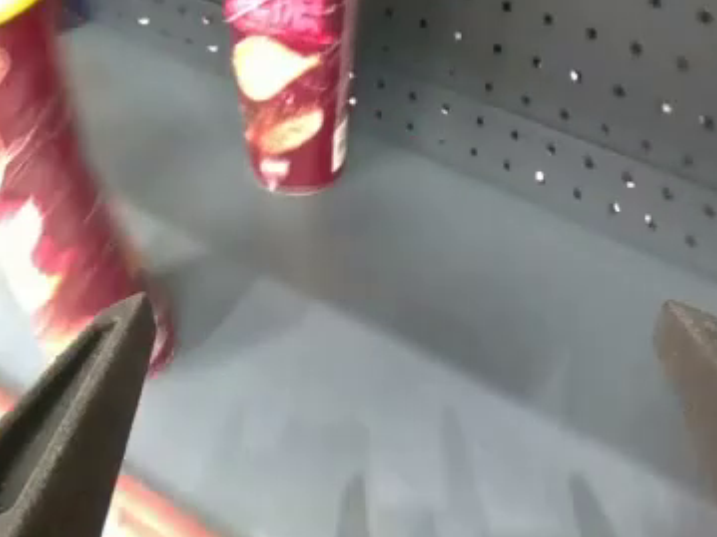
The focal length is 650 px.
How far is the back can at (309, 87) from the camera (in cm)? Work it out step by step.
Actual size ≈ 6.8 cm
Edges: (238, 87), (350, 87)
Size in the image = 350 − 238 = 112 px
Distance = focal length × actual size ÷ size in the image = 650 × 6.8 ÷ 112 = 39.5 cm
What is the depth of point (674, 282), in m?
0.417
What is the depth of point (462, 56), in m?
0.402
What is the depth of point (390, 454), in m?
0.350
